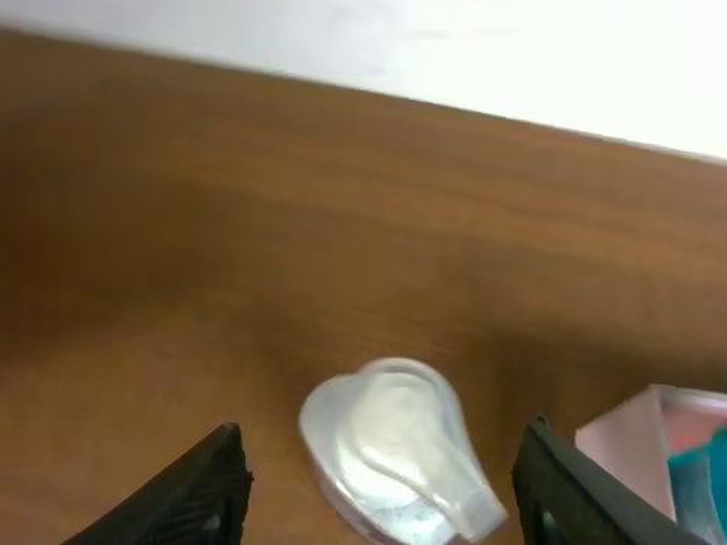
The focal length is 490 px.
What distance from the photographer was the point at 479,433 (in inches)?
12.19

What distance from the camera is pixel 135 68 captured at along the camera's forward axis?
18.75 inches

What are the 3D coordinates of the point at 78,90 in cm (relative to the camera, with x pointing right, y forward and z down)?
(-25.8, 45.5, -16.6)

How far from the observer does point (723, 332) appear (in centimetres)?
36.1

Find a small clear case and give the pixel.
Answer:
[388, 445]

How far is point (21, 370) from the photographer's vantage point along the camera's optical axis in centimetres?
31.5

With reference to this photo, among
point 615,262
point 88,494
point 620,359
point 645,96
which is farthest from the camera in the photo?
point 645,96

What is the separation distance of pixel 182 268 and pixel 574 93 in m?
0.364

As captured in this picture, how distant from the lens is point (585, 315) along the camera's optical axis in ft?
1.185

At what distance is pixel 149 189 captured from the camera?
0.398 metres

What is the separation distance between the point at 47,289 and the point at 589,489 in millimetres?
375

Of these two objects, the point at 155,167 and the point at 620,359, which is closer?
the point at 620,359

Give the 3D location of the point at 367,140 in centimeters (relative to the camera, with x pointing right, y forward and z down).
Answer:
(0.4, 44.6, -12.0)

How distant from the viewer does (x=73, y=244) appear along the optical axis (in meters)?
0.367

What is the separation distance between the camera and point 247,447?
0.977ft

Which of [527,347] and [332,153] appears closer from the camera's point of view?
[527,347]

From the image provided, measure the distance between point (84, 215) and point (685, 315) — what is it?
0.467 m

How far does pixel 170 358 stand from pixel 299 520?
5.17 inches
